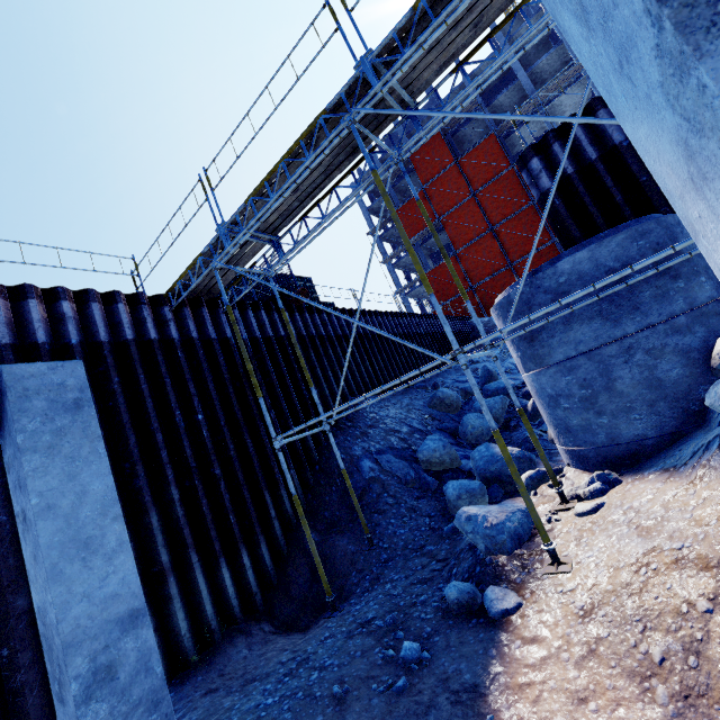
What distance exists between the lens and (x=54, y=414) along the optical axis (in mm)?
3355

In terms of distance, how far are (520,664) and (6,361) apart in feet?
28.0

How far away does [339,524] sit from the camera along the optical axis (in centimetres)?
893

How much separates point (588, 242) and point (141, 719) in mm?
7801

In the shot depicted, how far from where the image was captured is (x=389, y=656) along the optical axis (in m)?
4.39

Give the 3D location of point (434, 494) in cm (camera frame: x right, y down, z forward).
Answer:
(182, 328, 877)

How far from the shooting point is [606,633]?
124 inches

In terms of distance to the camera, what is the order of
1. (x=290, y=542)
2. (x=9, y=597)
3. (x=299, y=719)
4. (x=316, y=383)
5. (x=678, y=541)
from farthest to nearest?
(x=316, y=383)
(x=290, y=542)
(x=9, y=597)
(x=299, y=719)
(x=678, y=541)

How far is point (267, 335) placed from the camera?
11.1 metres

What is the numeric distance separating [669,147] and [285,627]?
350 inches

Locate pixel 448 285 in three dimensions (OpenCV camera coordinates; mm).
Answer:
(9100, -7709, 37094)

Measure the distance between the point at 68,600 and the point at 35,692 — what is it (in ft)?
12.7

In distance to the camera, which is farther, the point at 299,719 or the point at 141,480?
the point at 141,480

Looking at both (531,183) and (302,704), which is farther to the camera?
(531,183)

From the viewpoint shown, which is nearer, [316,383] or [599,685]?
[599,685]

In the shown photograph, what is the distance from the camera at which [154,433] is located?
7.45 m

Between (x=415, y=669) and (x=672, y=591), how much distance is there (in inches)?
106

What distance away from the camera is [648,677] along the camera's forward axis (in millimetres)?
2719

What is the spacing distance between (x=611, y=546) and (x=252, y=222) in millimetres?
7261

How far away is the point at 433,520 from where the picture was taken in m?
7.81

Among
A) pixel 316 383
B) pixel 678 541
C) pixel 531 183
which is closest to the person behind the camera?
pixel 678 541

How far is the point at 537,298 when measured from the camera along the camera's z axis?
20.2ft

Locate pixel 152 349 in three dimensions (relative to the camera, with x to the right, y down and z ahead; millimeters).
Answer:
(-4721, -243, 8188)
